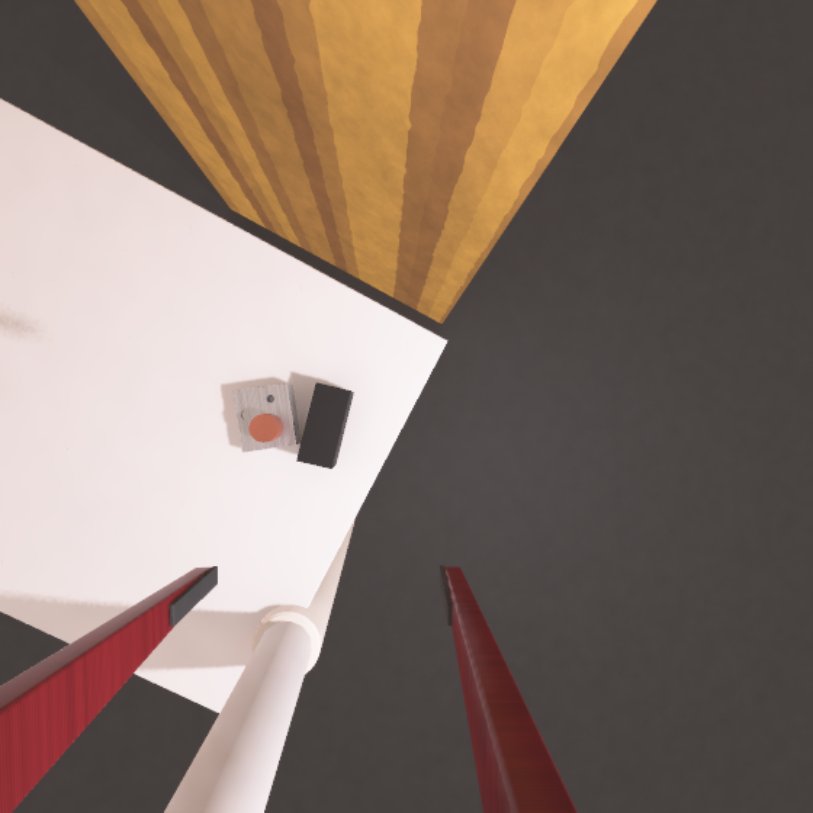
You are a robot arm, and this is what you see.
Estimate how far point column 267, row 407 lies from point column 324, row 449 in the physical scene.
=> About 0.095 m.
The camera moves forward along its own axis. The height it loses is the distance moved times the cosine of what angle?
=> About 4 deg.
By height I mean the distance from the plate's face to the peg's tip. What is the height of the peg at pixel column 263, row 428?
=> About 0.024 m.
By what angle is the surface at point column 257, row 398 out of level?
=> About 0 deg.
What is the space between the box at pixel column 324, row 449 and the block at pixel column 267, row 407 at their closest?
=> About 0.008 m.
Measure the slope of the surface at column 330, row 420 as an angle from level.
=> About 0 deg.
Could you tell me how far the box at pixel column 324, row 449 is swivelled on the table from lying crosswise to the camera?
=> About 76 deg.
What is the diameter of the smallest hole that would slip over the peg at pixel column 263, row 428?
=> About 0.035 m.
